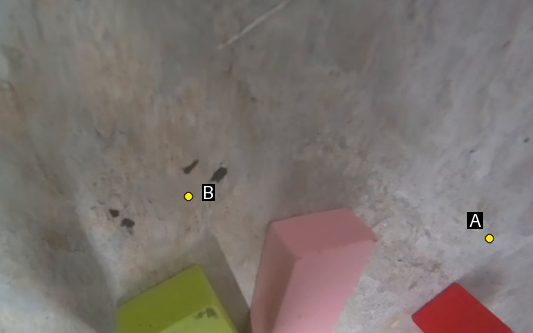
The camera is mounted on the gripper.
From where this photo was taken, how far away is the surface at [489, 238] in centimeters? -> 17.4 cm
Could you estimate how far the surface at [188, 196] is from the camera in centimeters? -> 7.6 cm
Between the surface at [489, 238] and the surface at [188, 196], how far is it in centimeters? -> 16.2 cm
